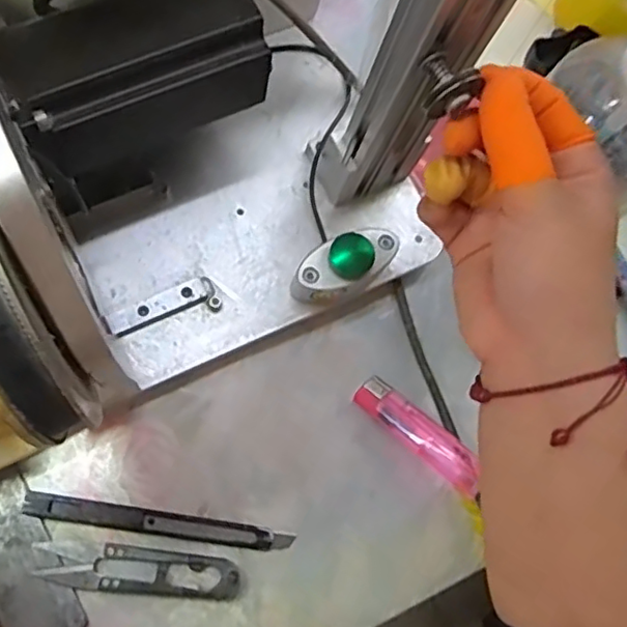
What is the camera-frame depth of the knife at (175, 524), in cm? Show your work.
Opposite edges: (23, 503), (290, 545)
True size parallel to the image plane ≈ 13.9 cm
Size in the image = √((290 − 23)² + (545 − 503)²) = 270 px
Focal length ≈ 630 px
Distance = focal length × true size ÷ size in the image = 630 × 13.9 ÷ 270 = 32.4 cm
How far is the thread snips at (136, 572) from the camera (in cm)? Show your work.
Opposite edges: (35, 570), (241, 585)
True size parallel to the image plane ≈ 10.4 cm
Size in the image = √((241 − 35)² + (585 − 570)²) = 207 px
Distance = focal length × true size ÷ size in the image = 630 × 10.4 ÷ 207 = 31.7 cm
